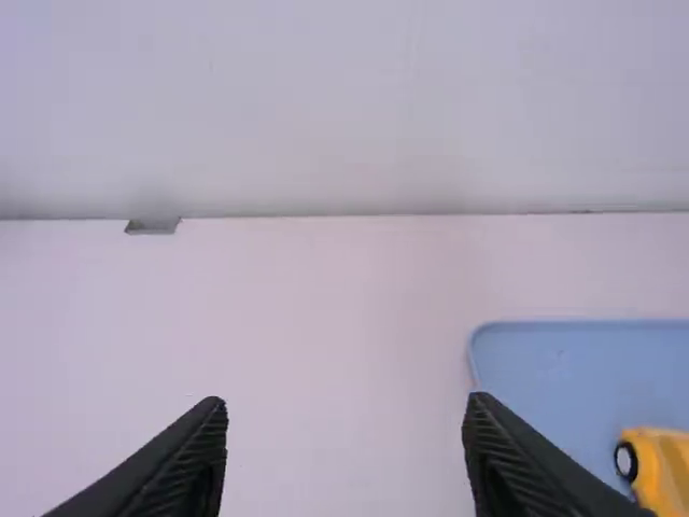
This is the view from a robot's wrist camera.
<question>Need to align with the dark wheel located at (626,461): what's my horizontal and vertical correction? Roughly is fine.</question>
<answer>22 centimetres right, 21 centimetres down</answer>
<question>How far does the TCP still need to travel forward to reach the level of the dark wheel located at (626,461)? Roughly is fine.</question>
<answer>16 centimetres</answer>
